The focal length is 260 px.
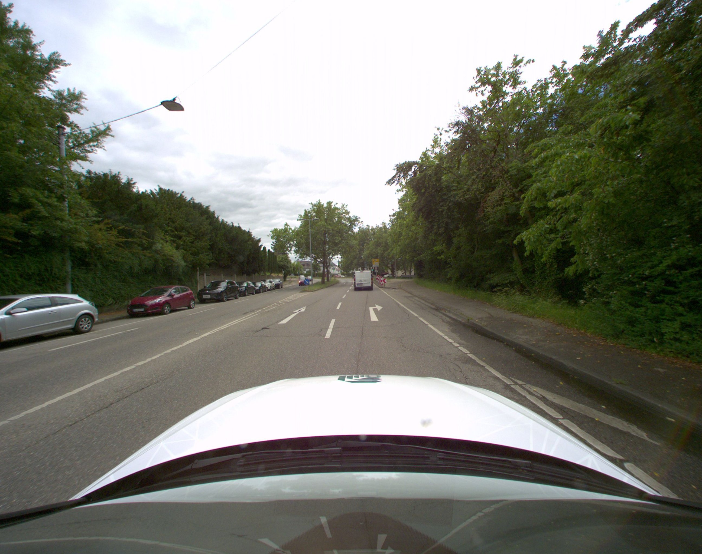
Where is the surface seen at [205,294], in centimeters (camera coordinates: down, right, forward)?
(139, -1118, 1947)

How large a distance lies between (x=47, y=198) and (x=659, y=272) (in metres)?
18.6

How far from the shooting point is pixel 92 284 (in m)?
13.0

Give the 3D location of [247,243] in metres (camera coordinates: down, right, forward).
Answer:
(-3.75, -12.93, 31.38)

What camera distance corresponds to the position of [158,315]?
513 inches

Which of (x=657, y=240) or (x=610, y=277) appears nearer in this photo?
(x=657, y=240)

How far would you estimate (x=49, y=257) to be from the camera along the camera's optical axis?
10.6m

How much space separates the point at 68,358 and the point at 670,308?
11865 millimetres

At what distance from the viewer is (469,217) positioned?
45.7 ft

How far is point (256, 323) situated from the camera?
29.3 feet

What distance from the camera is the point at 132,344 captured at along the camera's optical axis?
6.61 m

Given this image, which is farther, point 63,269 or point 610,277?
point 63,269

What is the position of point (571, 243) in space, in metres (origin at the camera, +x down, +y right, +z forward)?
(-0.73, 4.92, 6.00)

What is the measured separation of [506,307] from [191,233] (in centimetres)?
2290

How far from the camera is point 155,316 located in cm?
1301

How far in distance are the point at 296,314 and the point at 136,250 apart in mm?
11863

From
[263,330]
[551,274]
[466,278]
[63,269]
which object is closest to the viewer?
[263,330]

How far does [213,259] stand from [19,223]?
17.4 m

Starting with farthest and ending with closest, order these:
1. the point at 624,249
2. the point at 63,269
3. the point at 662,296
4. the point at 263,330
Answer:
the point at 63,269, the point at 263,330, the point at 624,249, the point at 662,296

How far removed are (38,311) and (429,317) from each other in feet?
39.3

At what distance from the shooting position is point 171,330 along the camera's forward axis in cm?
836

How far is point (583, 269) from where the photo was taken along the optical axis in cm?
698

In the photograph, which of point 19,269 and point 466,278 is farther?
point 466,278
